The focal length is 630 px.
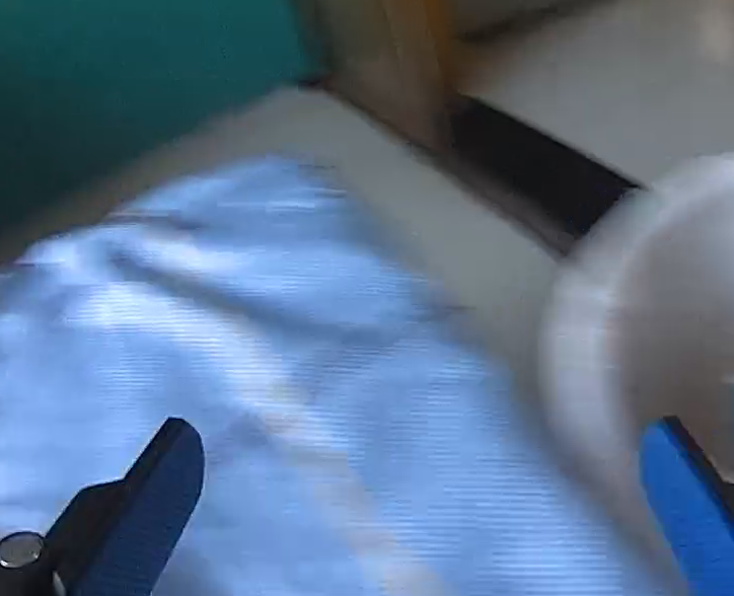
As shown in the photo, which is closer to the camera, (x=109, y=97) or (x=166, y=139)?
(x=109, y=97)

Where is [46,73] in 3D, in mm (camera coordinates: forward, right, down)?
(1390, -844, -562)

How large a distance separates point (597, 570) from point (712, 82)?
1.493m

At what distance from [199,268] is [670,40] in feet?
5.502

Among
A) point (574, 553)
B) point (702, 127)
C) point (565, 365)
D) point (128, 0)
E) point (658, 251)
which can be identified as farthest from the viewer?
point (128, 0)

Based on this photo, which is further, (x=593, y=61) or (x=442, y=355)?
(x=593, y=61)

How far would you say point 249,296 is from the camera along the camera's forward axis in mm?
297

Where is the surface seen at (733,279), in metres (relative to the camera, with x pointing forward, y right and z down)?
(0.326, 0.217, -0.009)

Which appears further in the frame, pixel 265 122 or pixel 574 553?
pixel 265 122

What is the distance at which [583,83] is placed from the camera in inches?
56.13

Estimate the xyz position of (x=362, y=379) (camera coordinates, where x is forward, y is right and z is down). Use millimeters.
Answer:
(242, -2, 32)

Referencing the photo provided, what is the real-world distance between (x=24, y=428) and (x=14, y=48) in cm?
144.4

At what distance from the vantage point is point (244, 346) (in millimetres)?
272

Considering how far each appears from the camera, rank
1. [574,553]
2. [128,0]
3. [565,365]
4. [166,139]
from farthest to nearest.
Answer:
[166,139] → [128,0] → [565,365] → [574,553]

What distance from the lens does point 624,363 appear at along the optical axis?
269 mm

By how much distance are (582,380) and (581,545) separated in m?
0.076

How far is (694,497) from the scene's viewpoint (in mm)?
87

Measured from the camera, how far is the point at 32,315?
34.5cm

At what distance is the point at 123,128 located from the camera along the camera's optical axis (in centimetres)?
157.0

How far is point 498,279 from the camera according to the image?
99.2 centimetres

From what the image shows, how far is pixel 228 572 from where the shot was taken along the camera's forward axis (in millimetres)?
195

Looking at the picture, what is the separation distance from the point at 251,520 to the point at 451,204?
40.14 inches

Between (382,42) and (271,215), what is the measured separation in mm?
1034
